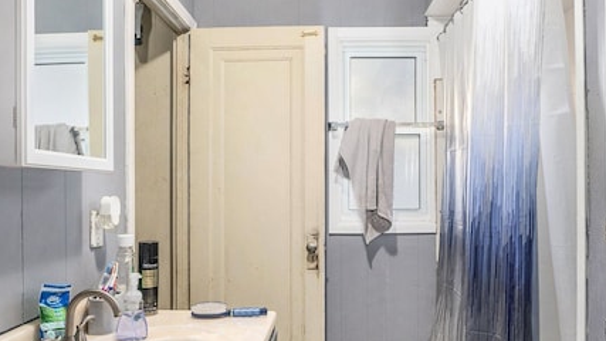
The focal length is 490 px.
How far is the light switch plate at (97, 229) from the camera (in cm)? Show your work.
Endpoints: (97, 210), (97, 248)
Real span: about 11.6 cm
Apparent span = 248 - 210 = 38 px
Depth = focal length * real span / apparent span = 490 * 11.6 / 38 = 149.6 cm
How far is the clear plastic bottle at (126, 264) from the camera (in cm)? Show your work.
Endpoints: (125, 233), (123, 294)
Real span: about 18.4 cm
Apparent span = sqrt((125 - 123)^2 + (294 - 233)^2) = 61 px
Depth = focal length * real span / apparent span = 490 * 18.4 / 61 = 147.8 cm
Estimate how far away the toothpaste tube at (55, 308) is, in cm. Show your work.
Endpoints: (55, 283), (54, 338)
Real span: about 13.0 cm
Apparent span = sqrt((55 - 54)^2 + (338 - 283)^2) = 55 px
Depth = focal length * real span / apparent span = 490 * 13.0 / 55 = 115.8 cm
